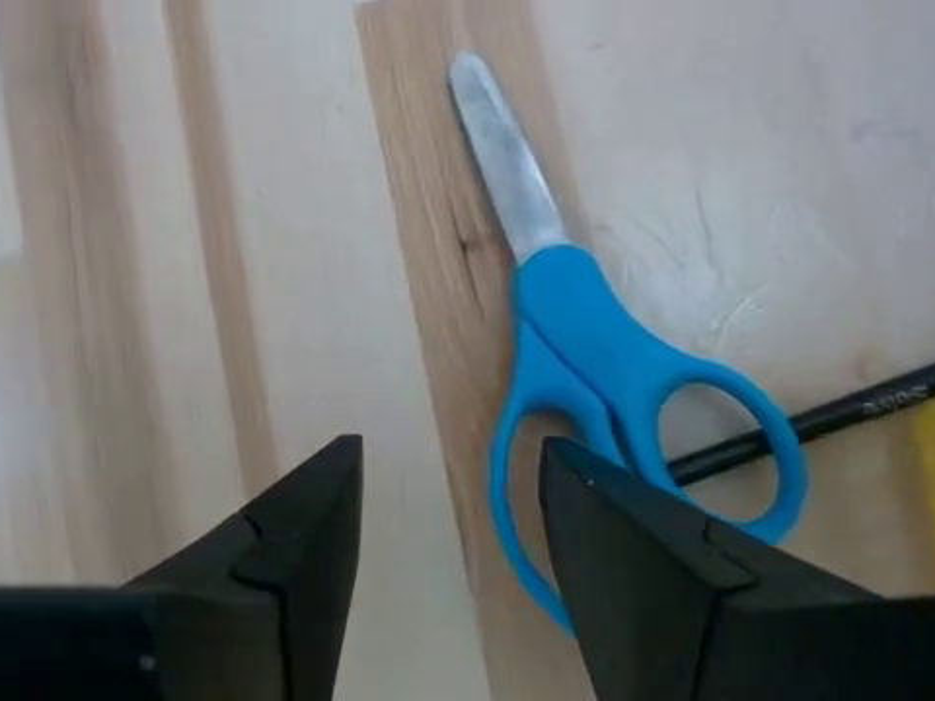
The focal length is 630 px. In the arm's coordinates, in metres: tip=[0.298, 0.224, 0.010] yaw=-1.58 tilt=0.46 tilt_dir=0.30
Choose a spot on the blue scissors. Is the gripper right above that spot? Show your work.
Blue scissors: pixel (598, 370)
Where the gripper would land: (461, 452)
Offset right in the image ~ 0.026 m
Offset up in the image ~ 0.016 m
Image right, in the arm's axes = (cos(yaw), sin(yaw)) = (cos(-1.58), sin(-1.58)) = (-0.009, -1.000)
Image up, in the arm's axes = (-sin(yaw), cos(yaw)) = (1.000, -0.009)
Move = offset right * image right + offset up * image up = 0.026 * (-0.009, -1.000) + 0.016 * (1.000, -0.009) = (0.016, -0.026) m
Goal = tip + move = (0.298, 0.224) + (0.016, -0.026) = (0.314, 0.198) m
Length of the move = sqrt(0.016**2 + (-0.026)**2) = 0.031 m
Lined up (within 0.02 m)? 0.031 >= 0.02, so no
